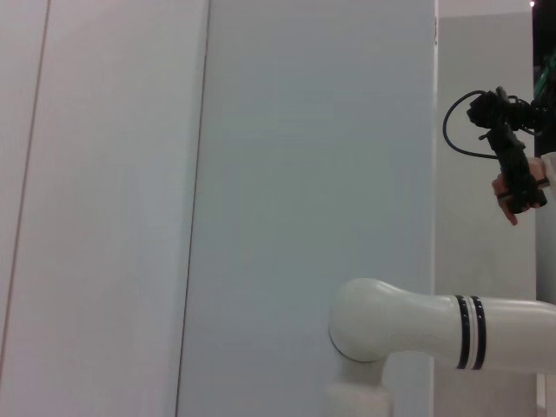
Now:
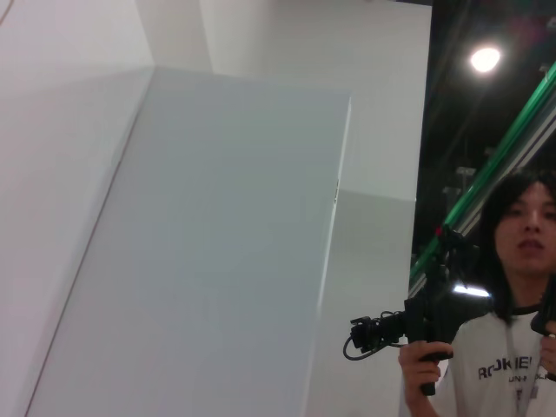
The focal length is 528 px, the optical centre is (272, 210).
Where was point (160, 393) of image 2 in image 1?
[294, 269]
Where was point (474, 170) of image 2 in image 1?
out of view
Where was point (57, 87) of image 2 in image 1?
[128, 0]
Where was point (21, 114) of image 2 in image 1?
[103, 40]
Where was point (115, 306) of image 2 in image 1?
[236, 198]
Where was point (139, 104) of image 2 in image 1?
out of view
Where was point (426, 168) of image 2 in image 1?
out of view
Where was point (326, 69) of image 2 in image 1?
out of view
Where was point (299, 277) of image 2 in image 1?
[408, 138]
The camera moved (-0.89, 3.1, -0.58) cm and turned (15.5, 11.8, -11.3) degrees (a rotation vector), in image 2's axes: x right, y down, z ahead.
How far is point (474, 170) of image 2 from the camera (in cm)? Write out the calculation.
Same point in image 1: out of view, so can't triangulate
Estimated depth ≈ 416.7 cm
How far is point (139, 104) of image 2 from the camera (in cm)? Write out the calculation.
Same point in image 1: out of view, so can't triangulate
Estimated depth ≈ 93.7 cm
